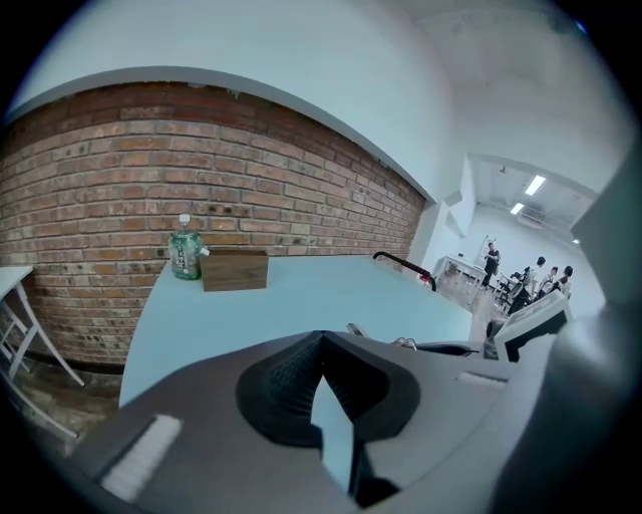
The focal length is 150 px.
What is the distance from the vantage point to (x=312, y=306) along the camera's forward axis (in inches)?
17.57

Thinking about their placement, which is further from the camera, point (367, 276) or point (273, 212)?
point (367, 276)

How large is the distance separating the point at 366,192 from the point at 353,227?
0.808 feet

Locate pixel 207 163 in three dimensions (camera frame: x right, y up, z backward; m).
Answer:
(-0.413, 0.340, -0.421)

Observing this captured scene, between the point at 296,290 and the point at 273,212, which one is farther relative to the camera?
the point at 273,212

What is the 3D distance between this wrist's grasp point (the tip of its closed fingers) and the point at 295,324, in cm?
28.9

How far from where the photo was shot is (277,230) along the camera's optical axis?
2.255 feet

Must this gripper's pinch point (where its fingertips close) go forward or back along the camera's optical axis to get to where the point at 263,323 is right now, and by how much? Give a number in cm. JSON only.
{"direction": "forward", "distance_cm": 22.9}

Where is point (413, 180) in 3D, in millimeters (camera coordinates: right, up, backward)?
(702, 578, -968)

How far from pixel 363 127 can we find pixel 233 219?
28.04 inches

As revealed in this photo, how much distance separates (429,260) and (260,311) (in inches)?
81.03

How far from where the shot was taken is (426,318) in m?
0.494

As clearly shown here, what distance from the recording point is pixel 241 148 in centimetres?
46.5

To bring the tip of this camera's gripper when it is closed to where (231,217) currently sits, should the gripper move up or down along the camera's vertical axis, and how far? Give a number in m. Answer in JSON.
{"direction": "up", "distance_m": 0.212}

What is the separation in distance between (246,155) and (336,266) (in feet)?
2.161

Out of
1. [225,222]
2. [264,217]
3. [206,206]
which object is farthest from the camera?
[264,217]

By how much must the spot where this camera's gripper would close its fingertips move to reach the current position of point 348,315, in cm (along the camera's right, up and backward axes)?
(7.7, -12.8, -33.2)

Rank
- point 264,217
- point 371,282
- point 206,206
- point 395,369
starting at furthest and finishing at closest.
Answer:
point 371,282, point 264,217, point 206,206, point 395,369

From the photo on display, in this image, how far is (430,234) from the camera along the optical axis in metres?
1.478

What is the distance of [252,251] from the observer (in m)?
0.443

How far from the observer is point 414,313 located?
51.8cm

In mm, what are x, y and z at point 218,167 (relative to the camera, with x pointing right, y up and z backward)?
(-380, 332, -450)

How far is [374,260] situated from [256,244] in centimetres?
80.9

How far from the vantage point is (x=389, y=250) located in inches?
53.82

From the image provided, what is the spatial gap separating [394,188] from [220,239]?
1.216 metres

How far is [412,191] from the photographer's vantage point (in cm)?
123.5

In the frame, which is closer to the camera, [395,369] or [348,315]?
[395,369]
